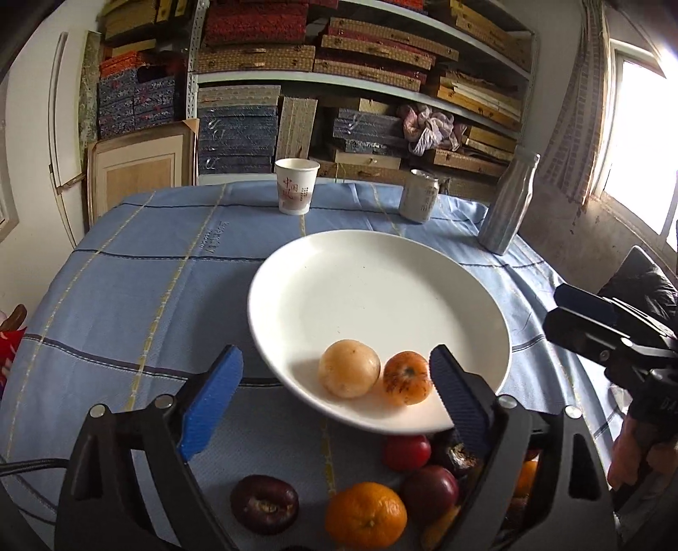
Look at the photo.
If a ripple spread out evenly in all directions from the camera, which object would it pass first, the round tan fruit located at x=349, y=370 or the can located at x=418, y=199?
the round tan fruit
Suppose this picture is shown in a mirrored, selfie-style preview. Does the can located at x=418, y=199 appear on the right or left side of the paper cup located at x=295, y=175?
left
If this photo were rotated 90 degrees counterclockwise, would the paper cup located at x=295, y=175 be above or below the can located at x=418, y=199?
below
